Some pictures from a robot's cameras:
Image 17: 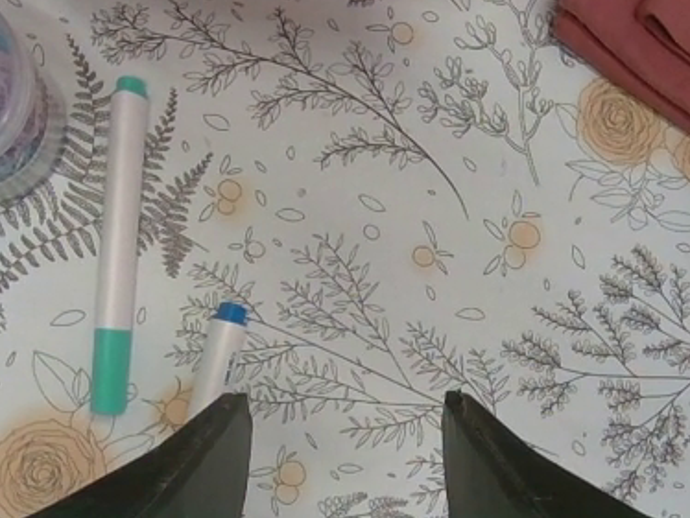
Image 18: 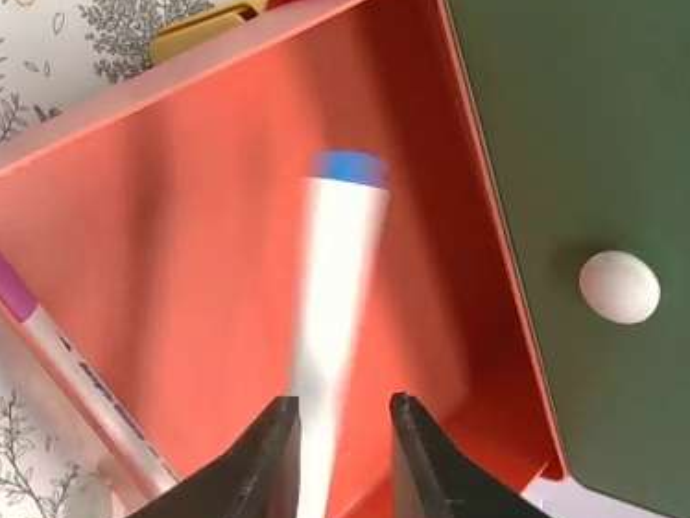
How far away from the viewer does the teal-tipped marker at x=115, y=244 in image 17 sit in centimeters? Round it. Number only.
26

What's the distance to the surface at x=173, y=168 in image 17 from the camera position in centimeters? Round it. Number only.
28

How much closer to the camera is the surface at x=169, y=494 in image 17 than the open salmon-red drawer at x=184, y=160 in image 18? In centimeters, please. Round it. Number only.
14

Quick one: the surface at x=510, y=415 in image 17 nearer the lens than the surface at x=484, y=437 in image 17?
no

